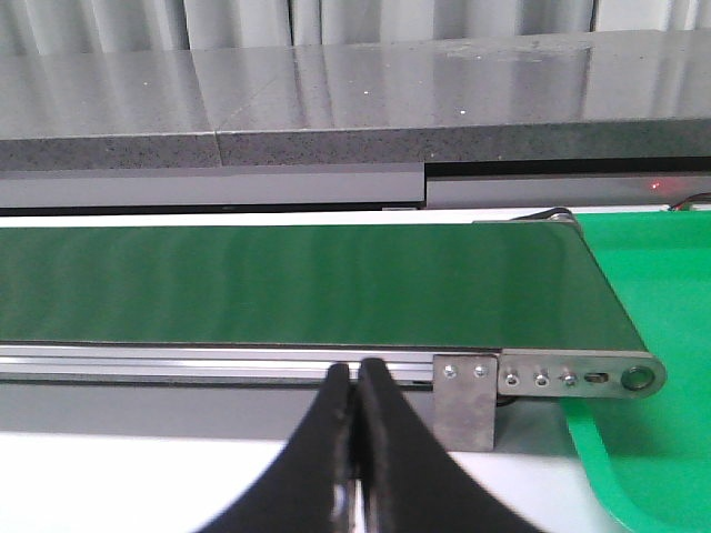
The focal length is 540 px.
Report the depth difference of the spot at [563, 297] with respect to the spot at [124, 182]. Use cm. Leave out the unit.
-29.6

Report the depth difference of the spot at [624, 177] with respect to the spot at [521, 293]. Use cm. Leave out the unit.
24.3

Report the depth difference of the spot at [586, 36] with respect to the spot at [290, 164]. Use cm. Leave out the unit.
38.2

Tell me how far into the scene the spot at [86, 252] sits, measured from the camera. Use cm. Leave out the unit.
40.9

